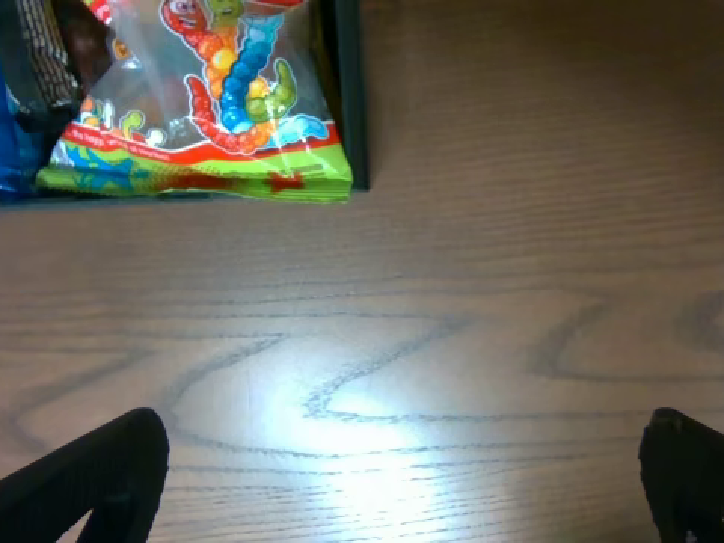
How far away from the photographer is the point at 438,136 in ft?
0.90

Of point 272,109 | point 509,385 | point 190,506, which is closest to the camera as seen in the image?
point 272,109

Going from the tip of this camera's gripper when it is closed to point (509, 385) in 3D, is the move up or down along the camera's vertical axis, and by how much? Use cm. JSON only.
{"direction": "down", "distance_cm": 3.5}

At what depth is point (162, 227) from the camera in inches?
11.54

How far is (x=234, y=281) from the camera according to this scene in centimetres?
29.5

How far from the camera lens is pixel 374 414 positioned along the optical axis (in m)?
0.30

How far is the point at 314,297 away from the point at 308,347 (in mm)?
31

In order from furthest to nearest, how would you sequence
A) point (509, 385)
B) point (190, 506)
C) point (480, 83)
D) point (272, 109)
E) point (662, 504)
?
point (190, 506)
point (509, 385)
point (480, 83)
point (272, 109)
point (662, 504)

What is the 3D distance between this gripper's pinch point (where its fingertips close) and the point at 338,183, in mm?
126

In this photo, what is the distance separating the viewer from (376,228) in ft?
0.93

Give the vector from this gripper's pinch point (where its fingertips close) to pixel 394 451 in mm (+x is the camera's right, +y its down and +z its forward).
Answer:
(13, 77, 208)

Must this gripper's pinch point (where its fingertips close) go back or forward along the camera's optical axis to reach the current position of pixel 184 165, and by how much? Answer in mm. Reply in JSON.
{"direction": "forward", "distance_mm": 106}

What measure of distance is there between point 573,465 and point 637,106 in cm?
21.9

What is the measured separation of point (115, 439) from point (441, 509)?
26.9 cm

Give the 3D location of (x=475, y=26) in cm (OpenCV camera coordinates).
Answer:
(6.3, -13.6, 26.6)

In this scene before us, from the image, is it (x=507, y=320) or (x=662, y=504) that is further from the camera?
(x=507, y=320)

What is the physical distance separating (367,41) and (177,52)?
121mm

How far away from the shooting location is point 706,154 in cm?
26.5

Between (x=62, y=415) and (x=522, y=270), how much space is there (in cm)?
29.3

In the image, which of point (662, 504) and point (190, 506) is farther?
point (190, 506)

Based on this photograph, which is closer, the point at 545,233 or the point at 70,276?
the point at 545,233

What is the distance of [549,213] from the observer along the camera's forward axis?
10.86 inches

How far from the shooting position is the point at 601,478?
11.62 inches

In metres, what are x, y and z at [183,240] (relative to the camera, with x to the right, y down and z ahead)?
(-0.103, -0.018, 0.293)

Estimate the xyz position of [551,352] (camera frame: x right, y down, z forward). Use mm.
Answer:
(114, 49, 287)

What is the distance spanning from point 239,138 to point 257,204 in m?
0.10

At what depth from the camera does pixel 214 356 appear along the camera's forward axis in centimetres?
30.2
